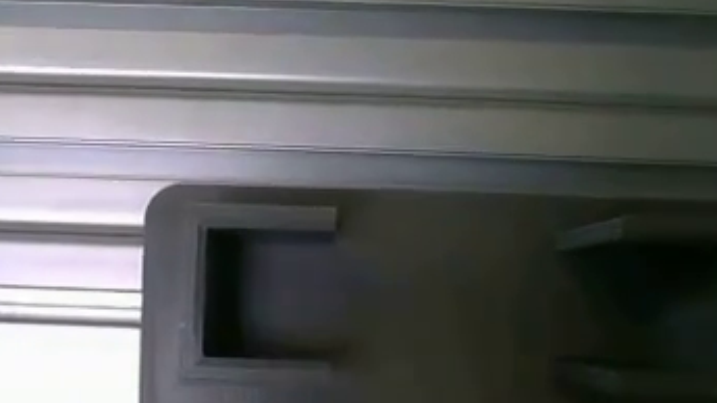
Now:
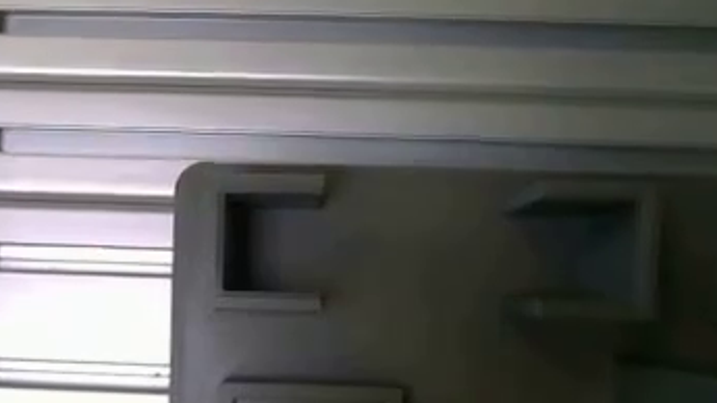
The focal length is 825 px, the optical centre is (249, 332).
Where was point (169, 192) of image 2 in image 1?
[137, 220]
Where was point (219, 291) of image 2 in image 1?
[199, 355]
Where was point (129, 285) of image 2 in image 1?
[87, 336]
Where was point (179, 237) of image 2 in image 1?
[150, 278]
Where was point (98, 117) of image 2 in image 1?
[49, 126]
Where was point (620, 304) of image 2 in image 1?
[715, 376]
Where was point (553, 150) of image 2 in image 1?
[613, 171]
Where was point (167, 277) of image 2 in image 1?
[134, 326]
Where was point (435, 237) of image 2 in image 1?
[468, 280]
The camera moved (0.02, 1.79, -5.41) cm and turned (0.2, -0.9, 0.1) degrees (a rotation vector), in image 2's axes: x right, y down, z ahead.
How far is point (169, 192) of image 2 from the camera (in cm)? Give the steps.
Match in image 1: (137, 220)
Lens distortion: small
Corrected for the turn = (137, 220) rotated by (-0.2, 0.9, -0.1) degrees = (150, 223)
Disparity in y = 223 - 192 = 31 px
Pixels from centre = 223 - 332 = -109 px
Depth = (focal length * move down - pixels from centre * move ahead) / disparity = (825 * 1.79 - (-109) * (-5.41)) / 31 = (1476.75 - 589.69) / 31 = 887.06 / 31 = 28.6 cm
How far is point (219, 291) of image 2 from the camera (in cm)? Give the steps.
Match in image 1: (199, 355)
Lens distortion: small
Corrected for the turn = (199, 355) rotated by (-0.2, 0.9, -0.1) degrees = (212, 358)
Disparity in y = 358 - 291 = 67 px
Pixels from centre = 358 - 332 = 26 px
Depth = (focal length * move down - pixels from centre * move ahead) / disparity = (825 * 1.79 - 26 * (-5.41)) / 67 = (1476.75 - (-140.66)) / 67 = 1617.41 / 67 = 24.1 cm
